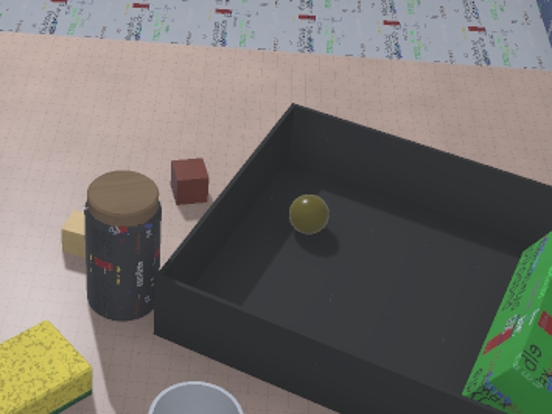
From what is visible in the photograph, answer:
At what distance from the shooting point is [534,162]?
122.2cm

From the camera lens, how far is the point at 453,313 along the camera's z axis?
1.027m

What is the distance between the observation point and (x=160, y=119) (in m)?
1.223

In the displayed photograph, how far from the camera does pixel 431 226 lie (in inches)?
44.07

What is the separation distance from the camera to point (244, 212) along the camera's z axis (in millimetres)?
1097

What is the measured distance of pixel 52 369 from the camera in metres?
0.882

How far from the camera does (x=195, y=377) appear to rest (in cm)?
93.9

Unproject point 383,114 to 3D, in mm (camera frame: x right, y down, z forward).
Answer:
(123, -107, 1268)

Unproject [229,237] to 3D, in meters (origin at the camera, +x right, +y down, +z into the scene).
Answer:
(-0.047, 0.030, 1.075)

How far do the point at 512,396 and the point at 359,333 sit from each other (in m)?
0.163

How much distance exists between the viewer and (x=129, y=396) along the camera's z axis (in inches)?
36.02

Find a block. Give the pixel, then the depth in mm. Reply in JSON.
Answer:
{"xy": [188, 181], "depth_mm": 1094}
